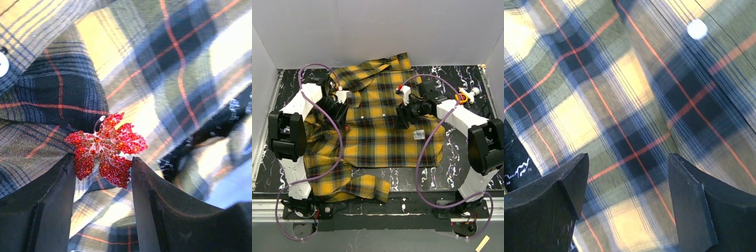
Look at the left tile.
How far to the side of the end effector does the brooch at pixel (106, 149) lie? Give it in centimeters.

0.2 cm right.

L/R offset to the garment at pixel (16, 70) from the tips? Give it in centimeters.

4.6 cm left.

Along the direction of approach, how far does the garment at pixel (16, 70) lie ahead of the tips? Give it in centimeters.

2.4 cm.

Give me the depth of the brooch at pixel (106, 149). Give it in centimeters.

13.8 cm.

